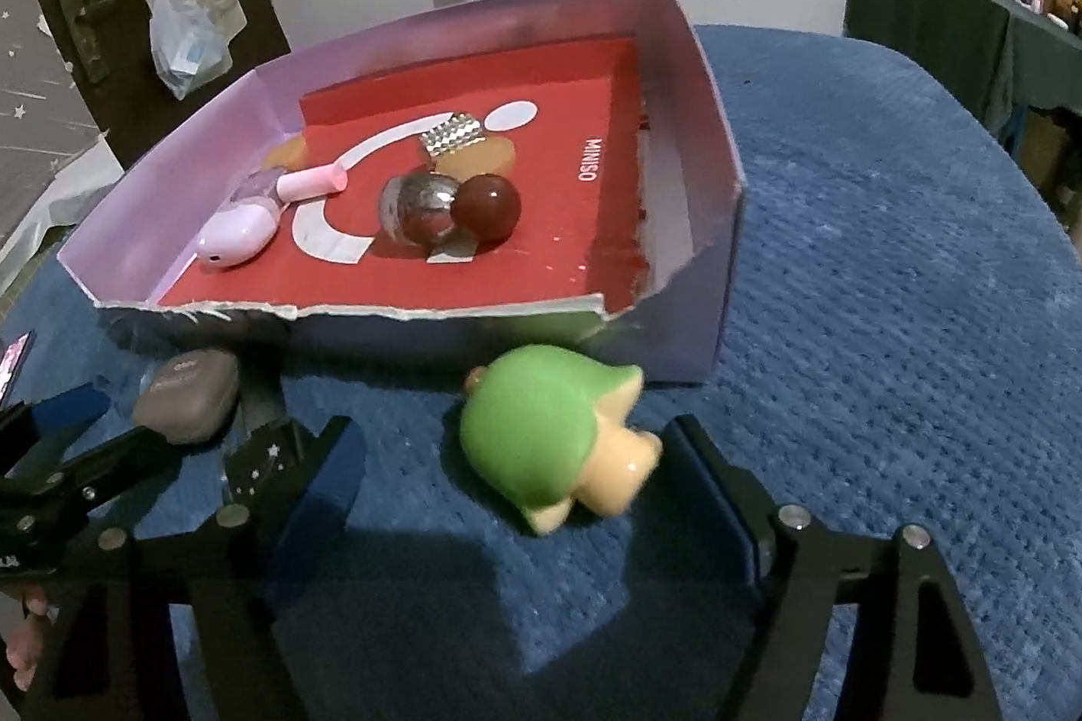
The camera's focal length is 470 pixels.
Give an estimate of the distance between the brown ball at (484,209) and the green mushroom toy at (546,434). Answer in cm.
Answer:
10.1
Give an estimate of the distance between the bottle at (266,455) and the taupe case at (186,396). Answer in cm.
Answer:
5.2
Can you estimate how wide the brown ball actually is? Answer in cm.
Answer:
2.6
